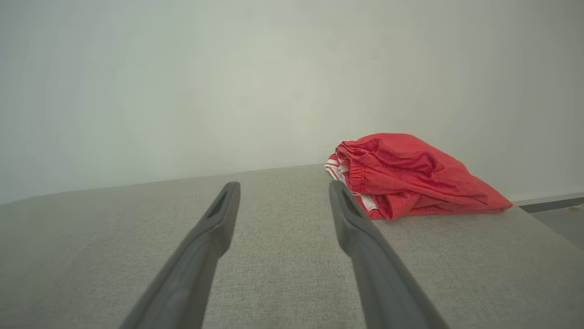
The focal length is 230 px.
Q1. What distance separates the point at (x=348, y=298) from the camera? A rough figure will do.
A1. The point at (x=348, y=298) has a depth from the camera of 20 cm.

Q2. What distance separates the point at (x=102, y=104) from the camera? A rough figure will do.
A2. The point at (x=102, y=104) has a depth from the camera of 56 cm.

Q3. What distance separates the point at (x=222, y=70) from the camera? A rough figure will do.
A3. The point at (x=222, y=70) has a depth from the camera of 54 cm.

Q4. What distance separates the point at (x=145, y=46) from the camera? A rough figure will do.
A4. The point at (x=145, y=46) has a depth from the camera of 51 cm.

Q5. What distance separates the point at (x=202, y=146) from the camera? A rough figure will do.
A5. The point at (x=202, y=146) has a depth from the camera of 61 cm.

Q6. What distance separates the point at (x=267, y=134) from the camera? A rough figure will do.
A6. The point at (x=267, y=134) has a depth from the camera of 61 cm.

